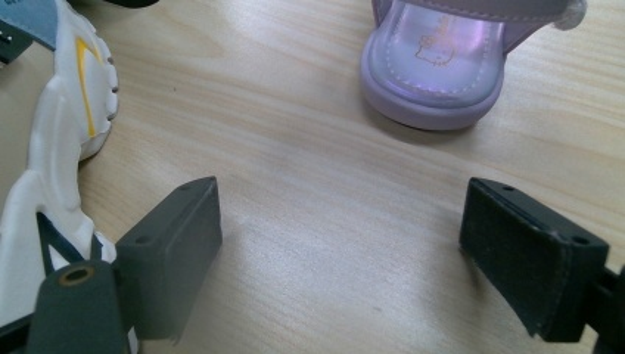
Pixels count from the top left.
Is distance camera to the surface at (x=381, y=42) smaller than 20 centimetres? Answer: Yes.
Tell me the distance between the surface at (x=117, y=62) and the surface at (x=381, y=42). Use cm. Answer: Straight line: 11.8 centimetres.
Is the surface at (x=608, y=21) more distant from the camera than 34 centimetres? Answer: No.
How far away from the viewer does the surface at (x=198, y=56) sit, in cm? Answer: Roughly 14.7 centimetres.
